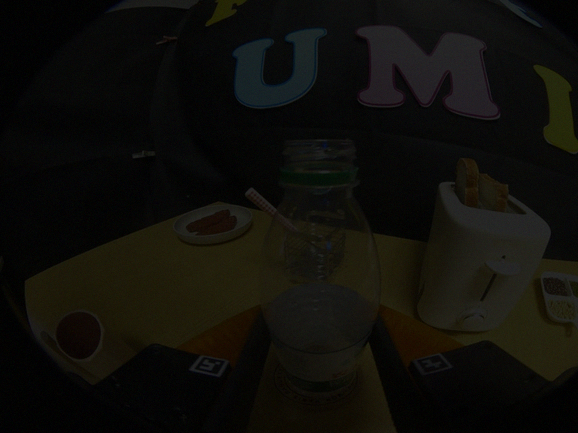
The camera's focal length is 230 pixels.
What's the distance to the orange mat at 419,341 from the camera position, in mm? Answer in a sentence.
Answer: The distance between the lens and the orange mat at 419,341 is 80 mm.
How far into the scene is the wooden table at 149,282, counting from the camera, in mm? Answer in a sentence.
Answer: The scene depth at the wooden table at 149,282 is 318 mm.
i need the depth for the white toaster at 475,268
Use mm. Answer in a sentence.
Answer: The z-distance from the camera to the white toaster at 475,268 is 151 mm.
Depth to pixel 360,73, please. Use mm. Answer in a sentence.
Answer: Measured from the camera, pixel 360,73 is 421 mm away.
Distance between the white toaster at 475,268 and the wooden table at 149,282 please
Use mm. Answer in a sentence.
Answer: Taking depth into account, the white toaster at 475,268 and the wooden table at 149,282 are 448 mm apart.
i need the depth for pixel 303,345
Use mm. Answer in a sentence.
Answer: In camera coordinates, pixel 303,345 has a depth of 91 mm.
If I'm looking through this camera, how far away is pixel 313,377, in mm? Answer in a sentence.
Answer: From where the picture was taken, pixel 313,377 is about 101 mm away.
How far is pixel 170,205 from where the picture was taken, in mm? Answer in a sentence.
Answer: The range from the camera to pixel 170,205 is 926 mm.
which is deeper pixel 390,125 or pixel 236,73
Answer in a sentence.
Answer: Given pixel 390,125 and pixel 236,73, the farther one from the lens is pixel 236,73.
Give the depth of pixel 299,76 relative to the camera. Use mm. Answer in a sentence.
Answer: The distance from the camera to pixel 299,76 is 497 mm.
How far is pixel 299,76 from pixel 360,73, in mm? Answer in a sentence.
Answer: The distance separating pixel 299,76 and pixel 360,73 is roughly 163 mm.
